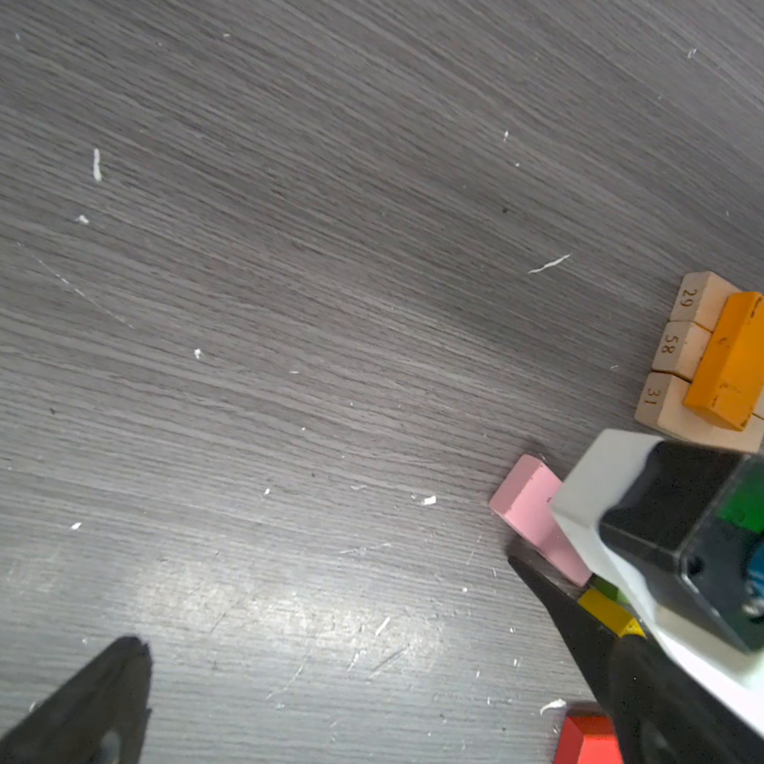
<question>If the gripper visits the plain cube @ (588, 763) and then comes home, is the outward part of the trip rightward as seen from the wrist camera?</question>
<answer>Yes.</answer>
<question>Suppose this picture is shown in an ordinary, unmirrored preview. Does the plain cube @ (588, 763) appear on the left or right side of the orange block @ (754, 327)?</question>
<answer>Left.</answer>
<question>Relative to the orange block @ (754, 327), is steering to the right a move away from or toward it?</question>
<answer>Toward.</answer>
